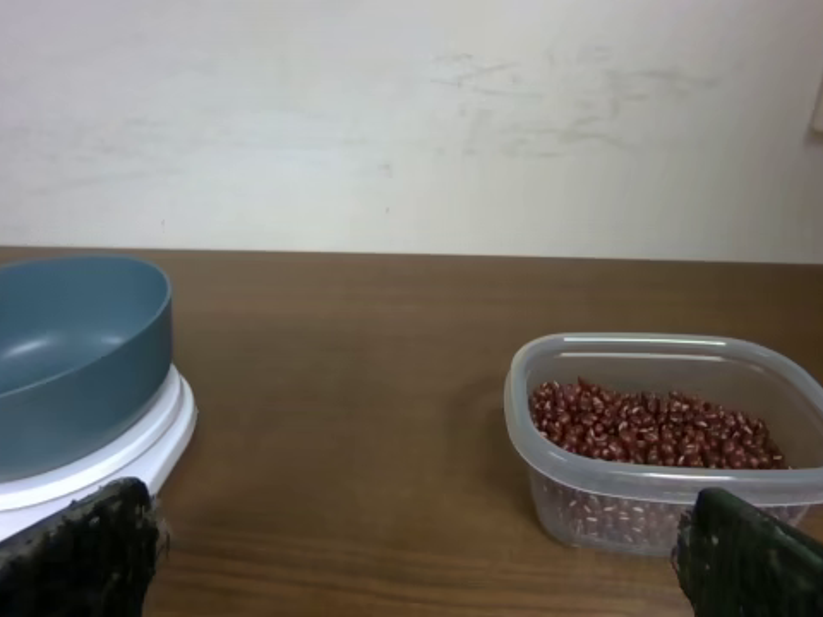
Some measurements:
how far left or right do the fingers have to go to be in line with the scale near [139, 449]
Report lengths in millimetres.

left 163 millimetres

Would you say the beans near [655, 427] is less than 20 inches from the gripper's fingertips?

yes

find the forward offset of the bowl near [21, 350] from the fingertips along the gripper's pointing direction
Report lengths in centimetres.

25.1 centimetres

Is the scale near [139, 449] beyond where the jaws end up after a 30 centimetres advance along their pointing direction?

no

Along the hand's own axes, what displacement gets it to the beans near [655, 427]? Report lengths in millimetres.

right 126 millimetres; down 116 millimetres; forward 180 millimetres

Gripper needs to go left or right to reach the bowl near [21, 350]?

left

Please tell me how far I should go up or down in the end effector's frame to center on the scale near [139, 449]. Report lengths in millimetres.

down 132 millimetres

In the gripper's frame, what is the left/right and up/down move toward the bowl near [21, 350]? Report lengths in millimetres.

left 273 millimetres; down 109 millimetres

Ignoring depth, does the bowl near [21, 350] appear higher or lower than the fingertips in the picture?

higher

